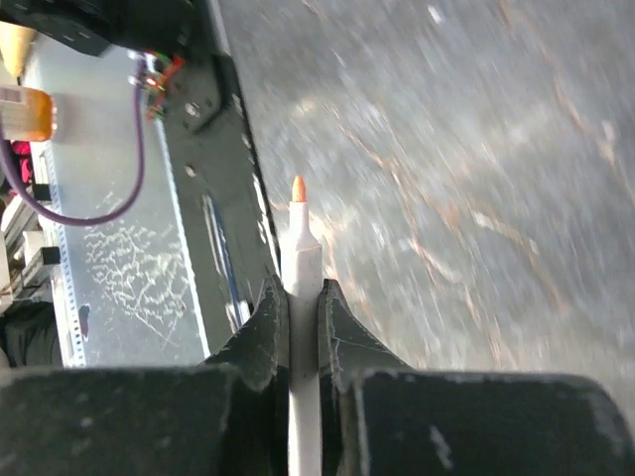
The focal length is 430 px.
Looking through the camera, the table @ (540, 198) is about 19.5cm away.
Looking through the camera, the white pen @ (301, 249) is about 11.9cm away.
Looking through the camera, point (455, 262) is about 22.4cm away.
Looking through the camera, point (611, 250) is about 17.7cm away.
